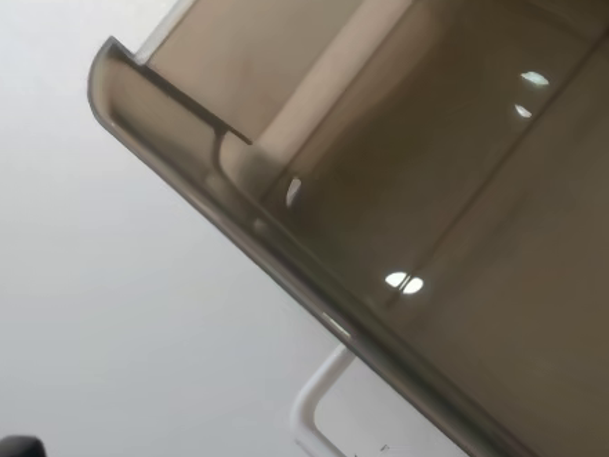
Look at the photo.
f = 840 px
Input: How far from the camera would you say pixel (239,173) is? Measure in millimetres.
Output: About 334 mm from the camera.
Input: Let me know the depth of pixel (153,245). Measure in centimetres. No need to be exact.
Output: Somewhere near 34 cm.
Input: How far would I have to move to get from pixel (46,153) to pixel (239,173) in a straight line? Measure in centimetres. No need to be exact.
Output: ~9 cm
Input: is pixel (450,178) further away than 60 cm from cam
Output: no
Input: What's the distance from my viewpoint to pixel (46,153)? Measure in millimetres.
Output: The depth is 366 mm.
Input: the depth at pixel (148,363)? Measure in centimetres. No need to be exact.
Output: It's roughly 34 cm from the lens.
